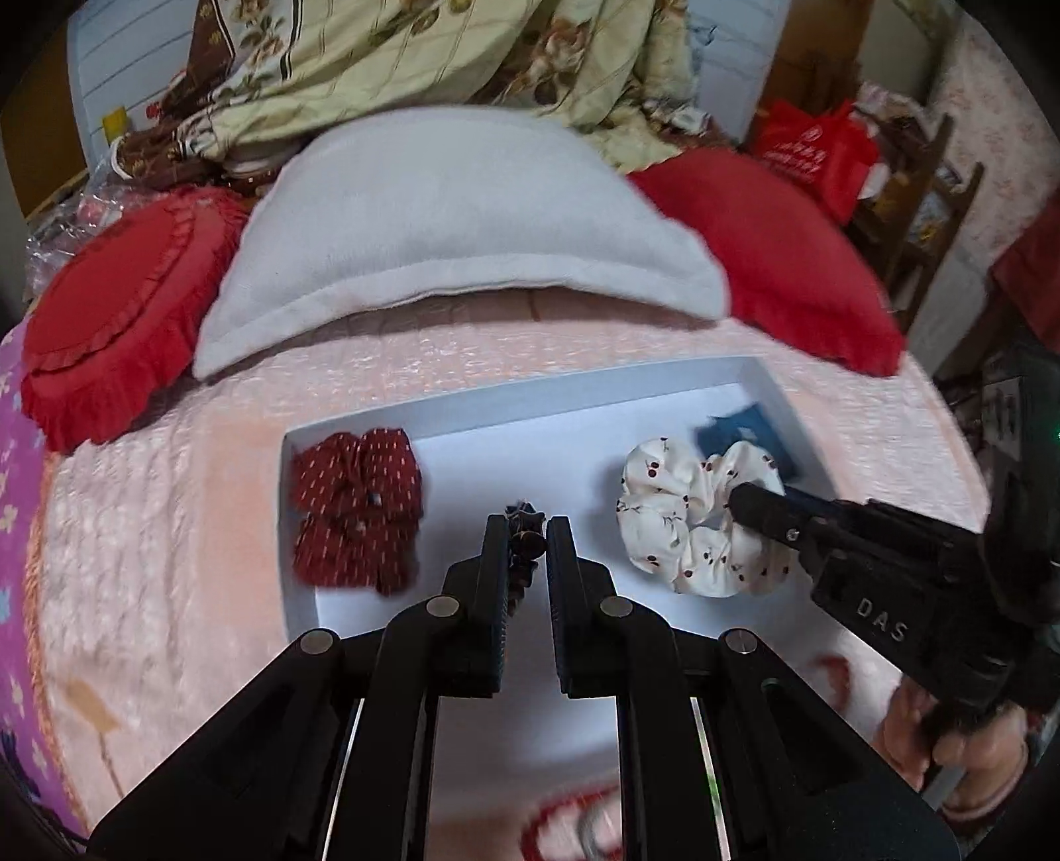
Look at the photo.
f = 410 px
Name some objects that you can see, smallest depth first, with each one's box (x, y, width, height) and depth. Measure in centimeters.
dark red scrunchie: [291, 429, 131, 166], 19.1 cm
white pillow: [193, 107, 535, 272], 23.4 cm
dark blue packet: [696, 404, 103, 80], 24.5 cm
white shallow box: [278, 358, 559, 461], 25.1 cm
red pillow: [629, 149, 275, 227], 33.2 cm

